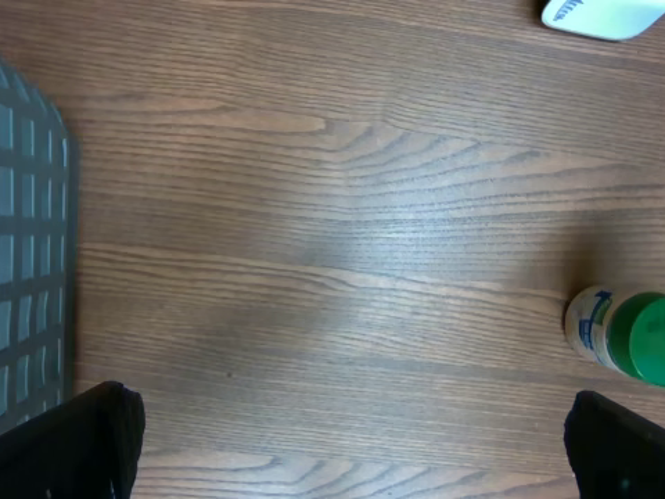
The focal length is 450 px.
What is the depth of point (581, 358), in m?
0.397
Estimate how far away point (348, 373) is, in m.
0.378
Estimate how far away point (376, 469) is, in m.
0.384
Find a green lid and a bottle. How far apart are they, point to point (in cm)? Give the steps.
Green lid: at (655, 354), depth ≈ 29.4 cm
Bottle: at (624, 333), depth ≈ 30.6 cm
Difference in the image plane ≈ 1.9 cm
Depth difference = 30.6 - 29.4 = 1.2 cm
Total distance = sqrt(difference in the image plane^2 + depth difference^2) = sqrt(1.9^2 + 1.2^2) = 2.2 cm
